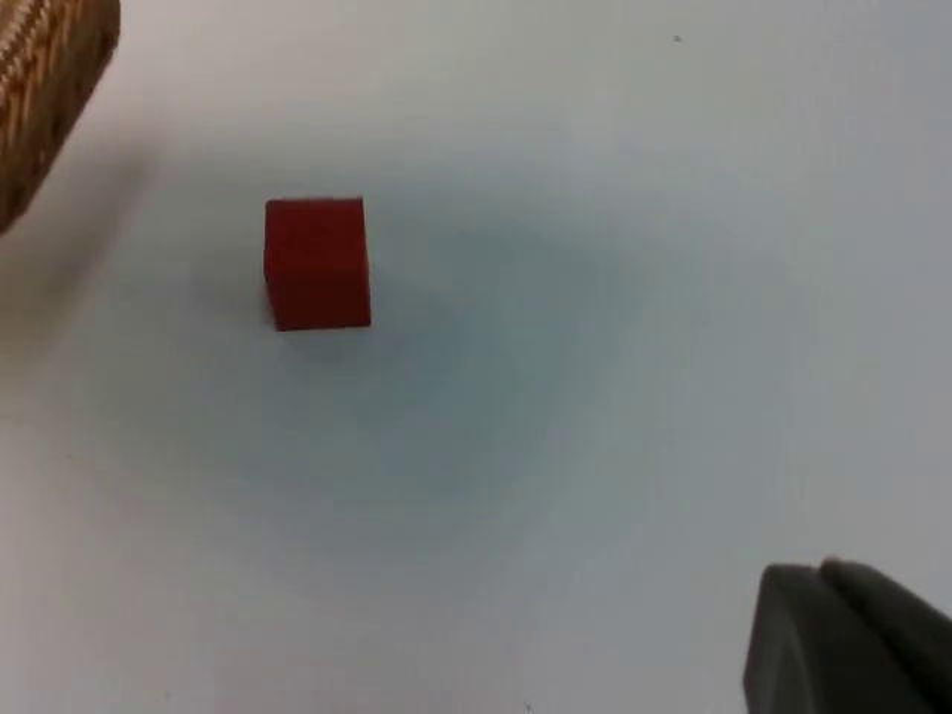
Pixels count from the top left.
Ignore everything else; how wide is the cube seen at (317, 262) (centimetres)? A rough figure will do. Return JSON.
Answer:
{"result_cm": 5}
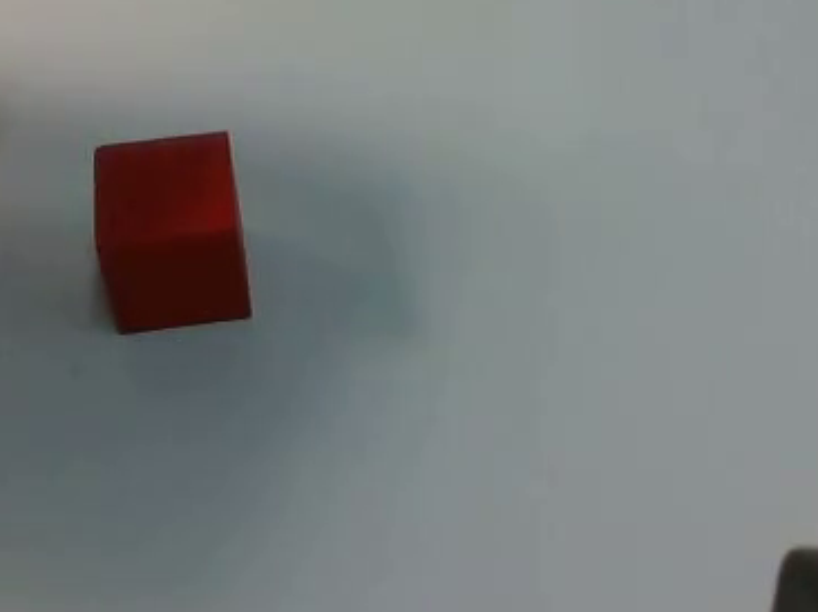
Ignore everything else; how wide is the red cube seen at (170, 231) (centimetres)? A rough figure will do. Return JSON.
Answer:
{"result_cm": 5}
